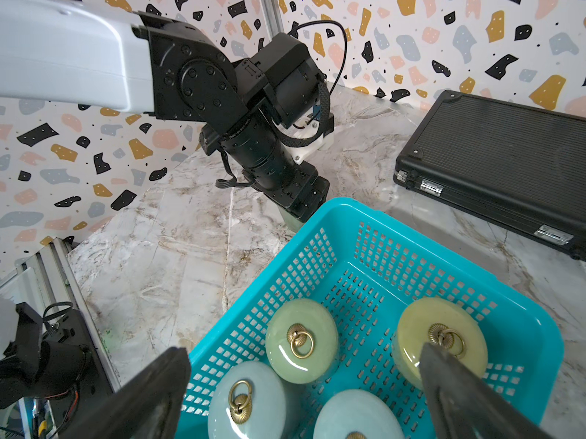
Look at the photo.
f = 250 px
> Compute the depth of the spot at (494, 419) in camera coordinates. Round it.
Estimated at 6 cm.
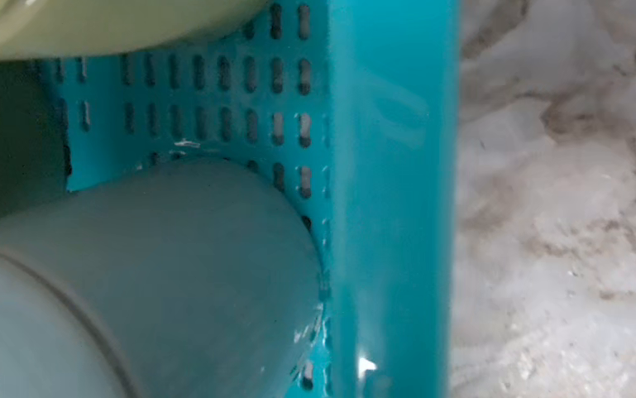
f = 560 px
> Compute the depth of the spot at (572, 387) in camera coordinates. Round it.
Estimated at 16 cm.
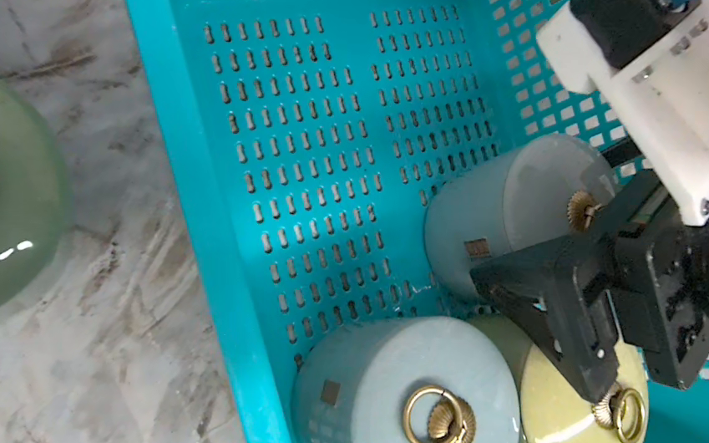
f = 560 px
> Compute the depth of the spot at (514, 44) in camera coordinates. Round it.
Estimated at 35 cm.
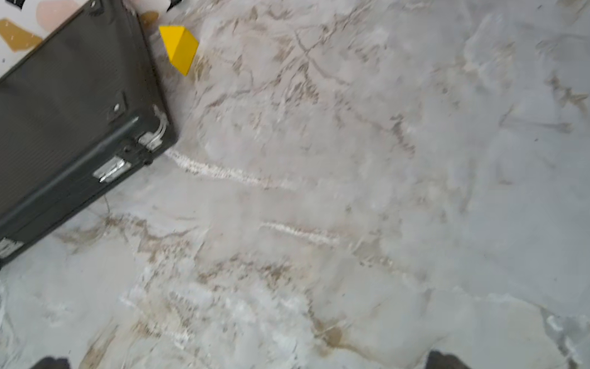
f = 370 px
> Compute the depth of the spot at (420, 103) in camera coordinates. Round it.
Estimated at 31 cm.
